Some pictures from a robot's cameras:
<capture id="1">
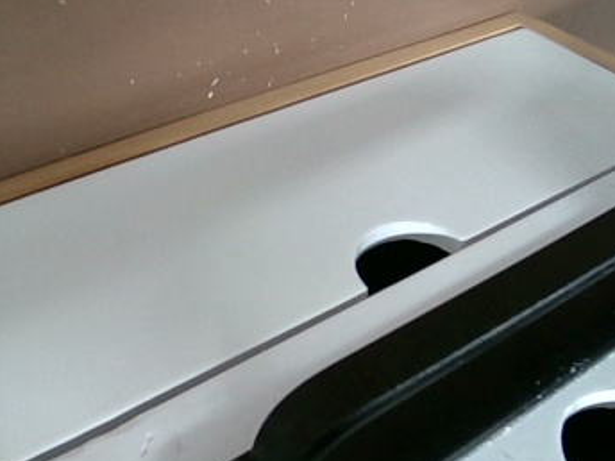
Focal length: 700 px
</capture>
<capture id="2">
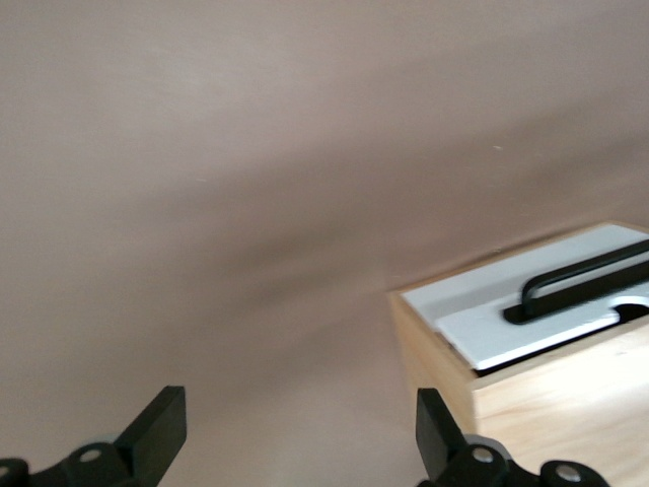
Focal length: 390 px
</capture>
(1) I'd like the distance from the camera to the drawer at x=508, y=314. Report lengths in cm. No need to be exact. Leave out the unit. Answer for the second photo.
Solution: 39
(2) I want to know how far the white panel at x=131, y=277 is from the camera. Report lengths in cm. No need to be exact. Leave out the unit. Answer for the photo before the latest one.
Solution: 23
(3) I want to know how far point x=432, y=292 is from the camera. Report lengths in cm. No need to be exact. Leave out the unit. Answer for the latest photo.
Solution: 50
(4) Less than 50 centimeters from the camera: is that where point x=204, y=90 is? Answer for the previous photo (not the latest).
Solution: yep
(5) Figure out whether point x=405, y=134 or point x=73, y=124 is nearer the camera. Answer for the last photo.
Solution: point x=73, y=124
